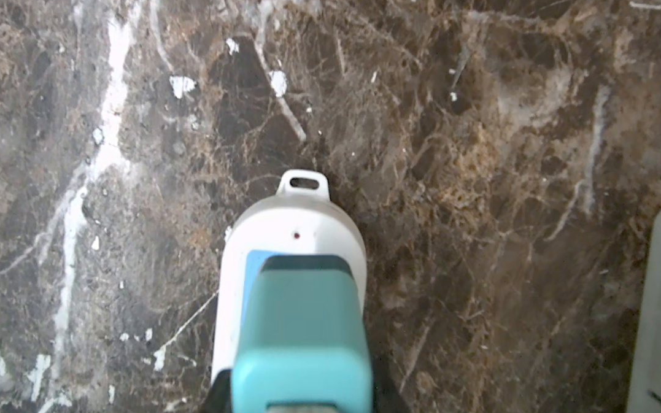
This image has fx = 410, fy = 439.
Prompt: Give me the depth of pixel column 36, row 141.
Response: 16.1 cm

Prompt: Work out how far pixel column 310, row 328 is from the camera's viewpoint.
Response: 8.4 cm

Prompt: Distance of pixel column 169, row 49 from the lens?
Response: 15.6 cm

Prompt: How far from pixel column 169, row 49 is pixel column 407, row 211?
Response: 11.4 cm

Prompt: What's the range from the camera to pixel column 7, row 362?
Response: 17.7 cm

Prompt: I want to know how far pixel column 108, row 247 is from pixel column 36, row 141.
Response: 5.1 cm

